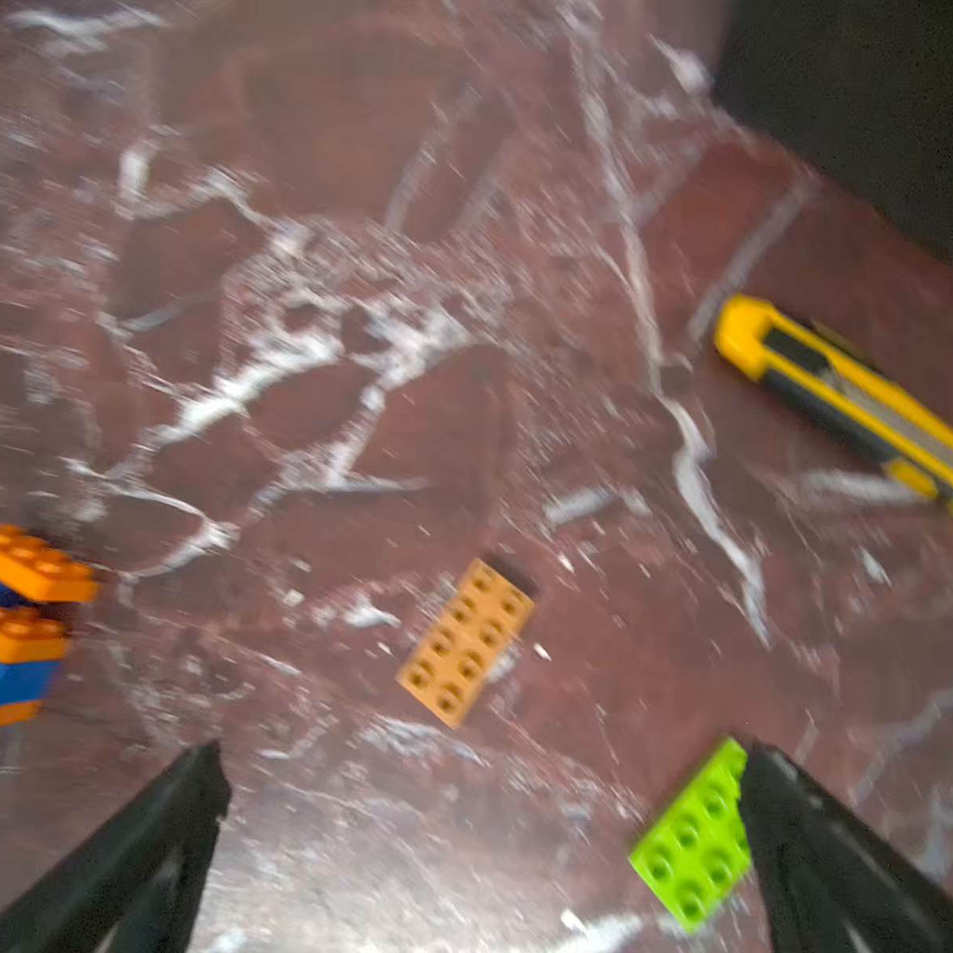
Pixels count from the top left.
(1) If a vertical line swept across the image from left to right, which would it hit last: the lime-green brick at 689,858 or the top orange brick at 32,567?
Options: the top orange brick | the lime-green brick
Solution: the lime-green brick
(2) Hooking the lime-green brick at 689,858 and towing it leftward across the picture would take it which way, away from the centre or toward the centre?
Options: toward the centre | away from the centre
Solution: toward the centre
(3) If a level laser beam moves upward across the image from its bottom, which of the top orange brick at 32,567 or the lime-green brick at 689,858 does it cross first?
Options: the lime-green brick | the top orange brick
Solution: the lime-green brick
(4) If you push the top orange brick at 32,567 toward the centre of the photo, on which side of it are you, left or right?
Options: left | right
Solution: left
